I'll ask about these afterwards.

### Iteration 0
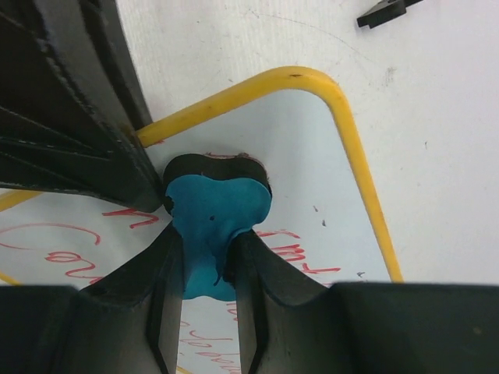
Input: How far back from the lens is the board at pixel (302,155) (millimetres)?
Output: 125 mm.
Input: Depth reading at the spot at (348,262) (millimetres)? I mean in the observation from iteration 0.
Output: 174 mm.
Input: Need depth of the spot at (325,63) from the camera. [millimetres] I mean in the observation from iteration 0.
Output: 324 mm.

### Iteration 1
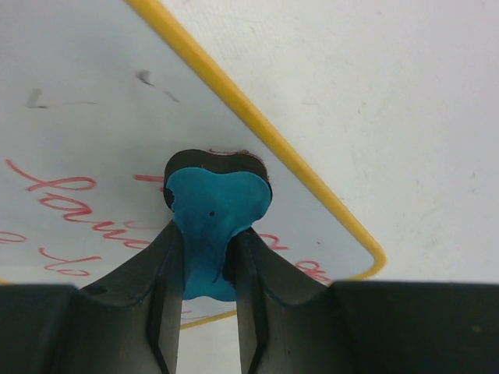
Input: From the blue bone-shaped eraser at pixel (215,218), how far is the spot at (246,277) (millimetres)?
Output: 32 mm.
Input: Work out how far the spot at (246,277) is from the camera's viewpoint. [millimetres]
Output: 93 mm.
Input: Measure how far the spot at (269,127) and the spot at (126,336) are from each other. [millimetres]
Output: 267 mm.
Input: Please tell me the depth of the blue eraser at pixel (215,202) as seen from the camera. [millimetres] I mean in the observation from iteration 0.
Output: 115 mm.

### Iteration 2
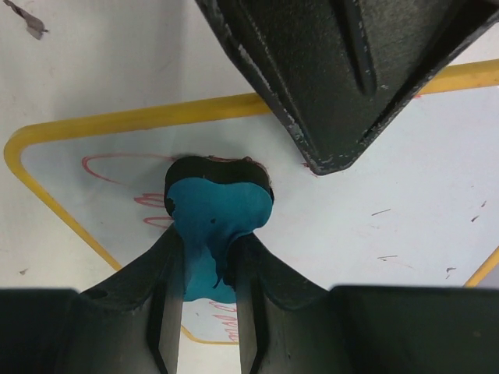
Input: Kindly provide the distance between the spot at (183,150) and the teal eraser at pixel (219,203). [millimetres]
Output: 23 mm.
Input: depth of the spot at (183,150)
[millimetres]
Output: 118 mm.
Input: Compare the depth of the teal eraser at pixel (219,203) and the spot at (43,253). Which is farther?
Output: The spot at (43,253).

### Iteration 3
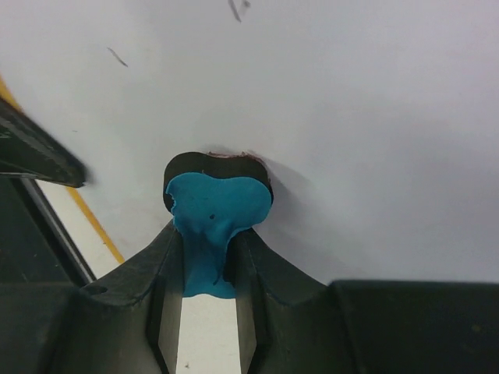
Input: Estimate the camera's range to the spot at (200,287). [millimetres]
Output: 136 mm.
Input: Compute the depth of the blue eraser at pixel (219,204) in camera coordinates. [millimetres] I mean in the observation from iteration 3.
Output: 116 mm.
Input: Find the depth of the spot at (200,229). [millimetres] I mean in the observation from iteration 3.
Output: 121 mm.
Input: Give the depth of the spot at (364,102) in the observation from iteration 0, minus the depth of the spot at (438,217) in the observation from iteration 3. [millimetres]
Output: 185 mm.
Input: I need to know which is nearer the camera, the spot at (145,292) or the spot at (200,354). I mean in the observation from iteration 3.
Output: The spot at (145,292).
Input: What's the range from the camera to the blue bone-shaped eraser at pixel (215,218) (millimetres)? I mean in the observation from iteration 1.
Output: 120 mm.
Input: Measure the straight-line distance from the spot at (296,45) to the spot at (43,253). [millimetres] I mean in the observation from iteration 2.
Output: 224 mm.
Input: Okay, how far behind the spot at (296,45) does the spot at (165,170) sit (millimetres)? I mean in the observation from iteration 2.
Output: 48 mm.
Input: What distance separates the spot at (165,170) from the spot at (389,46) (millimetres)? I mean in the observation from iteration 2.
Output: 82 mm.
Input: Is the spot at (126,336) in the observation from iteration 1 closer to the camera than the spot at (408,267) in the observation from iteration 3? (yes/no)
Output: Yes.
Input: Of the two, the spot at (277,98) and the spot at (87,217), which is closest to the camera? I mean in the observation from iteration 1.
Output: The spot at (87,217).
